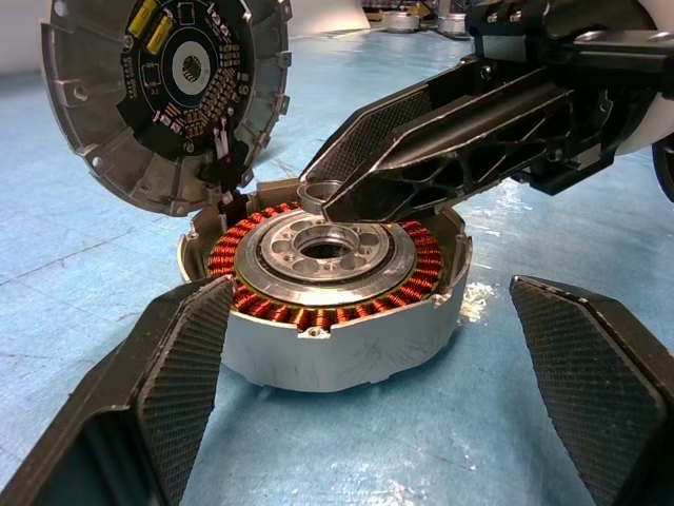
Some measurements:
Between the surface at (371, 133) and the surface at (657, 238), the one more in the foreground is the surface at (371, 133).
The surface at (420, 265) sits 13.4 cm from the camera.
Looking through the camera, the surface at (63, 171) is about 26.7 cm away.
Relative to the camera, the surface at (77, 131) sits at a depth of 9.9 cm.
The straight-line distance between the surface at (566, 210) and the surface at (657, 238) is 4.3 cm.
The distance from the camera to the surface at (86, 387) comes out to 6.1 cm.
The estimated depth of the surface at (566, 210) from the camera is 22.7 cm.
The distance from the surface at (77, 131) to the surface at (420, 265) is 10.1 cm.
